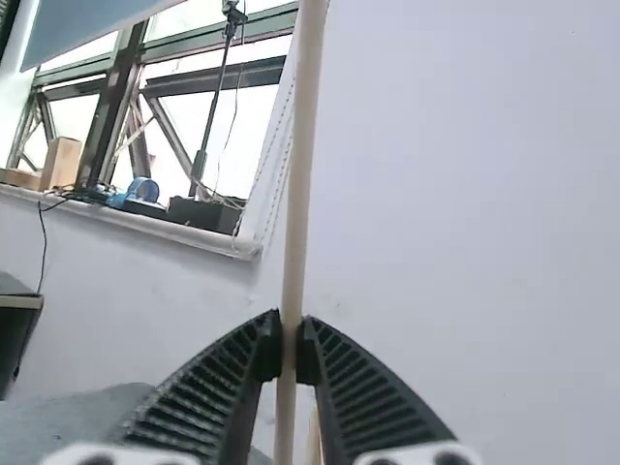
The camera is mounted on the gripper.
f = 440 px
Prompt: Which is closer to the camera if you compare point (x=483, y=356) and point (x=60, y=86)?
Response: point (x=483, y=356)

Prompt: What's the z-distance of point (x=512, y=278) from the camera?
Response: 0.449 m

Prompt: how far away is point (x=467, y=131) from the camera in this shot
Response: 0.499 m

